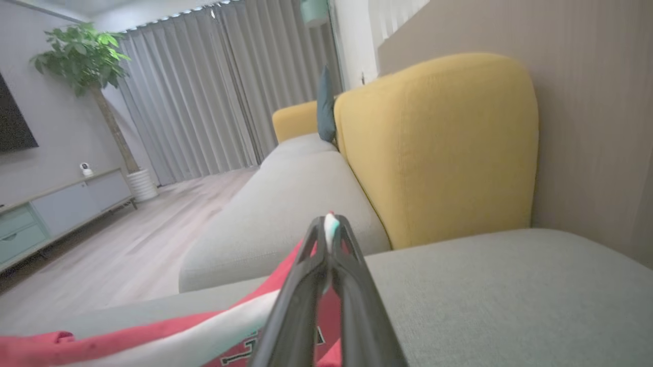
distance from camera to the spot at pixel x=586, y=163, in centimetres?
42.6 cm
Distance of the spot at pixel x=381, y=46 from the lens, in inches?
58.4 in
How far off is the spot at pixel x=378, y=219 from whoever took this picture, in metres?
0.697 m
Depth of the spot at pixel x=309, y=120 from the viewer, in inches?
106.0 in
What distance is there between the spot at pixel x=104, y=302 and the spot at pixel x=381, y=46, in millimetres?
2022 mm
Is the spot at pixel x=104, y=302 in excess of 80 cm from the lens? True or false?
True
